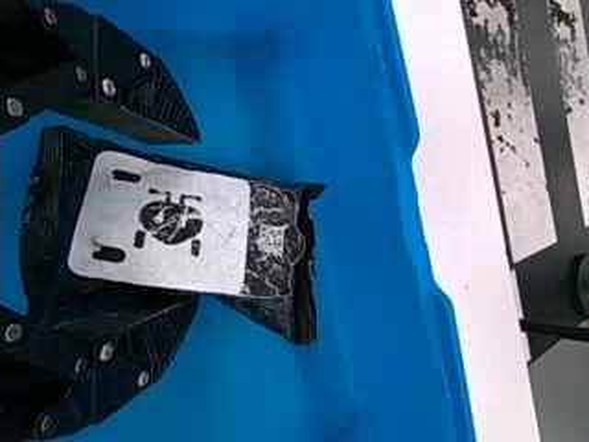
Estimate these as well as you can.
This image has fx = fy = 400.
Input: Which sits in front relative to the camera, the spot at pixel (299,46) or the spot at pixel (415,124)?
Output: spot at pixel (415,124)
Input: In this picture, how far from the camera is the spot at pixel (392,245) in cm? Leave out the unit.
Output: 21.8
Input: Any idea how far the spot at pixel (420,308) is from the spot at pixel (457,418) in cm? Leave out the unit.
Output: 6.8
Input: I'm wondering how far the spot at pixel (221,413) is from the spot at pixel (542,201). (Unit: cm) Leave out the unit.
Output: 200.2
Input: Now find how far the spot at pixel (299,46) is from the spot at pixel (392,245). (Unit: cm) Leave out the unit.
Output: 13.2
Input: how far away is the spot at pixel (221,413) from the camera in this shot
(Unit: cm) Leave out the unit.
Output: 23.3
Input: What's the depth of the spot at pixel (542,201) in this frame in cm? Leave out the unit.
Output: 180.0
